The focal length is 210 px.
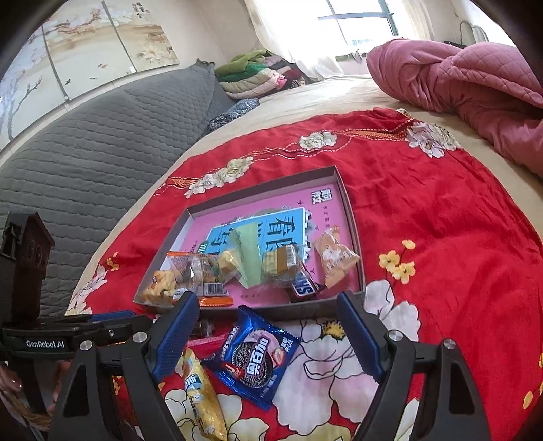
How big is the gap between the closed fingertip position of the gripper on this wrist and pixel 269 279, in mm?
61

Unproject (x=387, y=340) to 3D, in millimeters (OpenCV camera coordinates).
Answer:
(50, 43, 70)

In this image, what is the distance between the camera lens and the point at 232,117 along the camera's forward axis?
116.2 cm

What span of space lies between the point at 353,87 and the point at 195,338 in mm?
1239

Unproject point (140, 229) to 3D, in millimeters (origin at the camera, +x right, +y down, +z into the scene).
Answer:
(-353, -22, 494)

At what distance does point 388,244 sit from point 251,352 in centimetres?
17.9

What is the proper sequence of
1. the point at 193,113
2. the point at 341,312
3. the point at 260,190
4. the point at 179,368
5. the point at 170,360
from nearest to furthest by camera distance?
the point at 170,360 < the point at 341,312 < the point at 179,368 < the point at 260,190 < the point at 193,113

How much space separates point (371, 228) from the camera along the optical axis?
0.755 feet

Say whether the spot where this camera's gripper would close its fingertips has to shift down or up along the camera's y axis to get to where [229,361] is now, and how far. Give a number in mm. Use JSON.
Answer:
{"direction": "down", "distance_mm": 62}

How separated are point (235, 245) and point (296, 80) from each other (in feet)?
6.621

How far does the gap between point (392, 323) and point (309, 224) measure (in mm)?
170

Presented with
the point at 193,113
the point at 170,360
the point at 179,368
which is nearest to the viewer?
the point at 170,360

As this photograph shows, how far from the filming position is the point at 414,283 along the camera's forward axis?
159mm

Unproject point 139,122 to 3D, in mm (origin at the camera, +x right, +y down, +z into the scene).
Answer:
(-656, -582, 787)

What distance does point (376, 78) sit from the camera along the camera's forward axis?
511mm

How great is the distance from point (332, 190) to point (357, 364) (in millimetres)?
253

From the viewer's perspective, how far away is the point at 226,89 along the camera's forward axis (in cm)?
154.1

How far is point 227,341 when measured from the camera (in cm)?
16.2

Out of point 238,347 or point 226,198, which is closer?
point 238,347

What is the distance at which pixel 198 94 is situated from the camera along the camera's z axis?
1.203m

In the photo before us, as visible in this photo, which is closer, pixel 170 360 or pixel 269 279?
pixel 170 360

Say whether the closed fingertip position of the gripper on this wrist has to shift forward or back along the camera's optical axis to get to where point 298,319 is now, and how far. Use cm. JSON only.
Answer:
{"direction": "forward", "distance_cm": 5.9}

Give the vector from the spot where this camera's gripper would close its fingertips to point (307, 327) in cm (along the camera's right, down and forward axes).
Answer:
(3.5, 4.7, 5.1)

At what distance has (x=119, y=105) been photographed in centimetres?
67.9

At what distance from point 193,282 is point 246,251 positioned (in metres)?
0.068

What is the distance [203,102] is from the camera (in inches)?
48.30
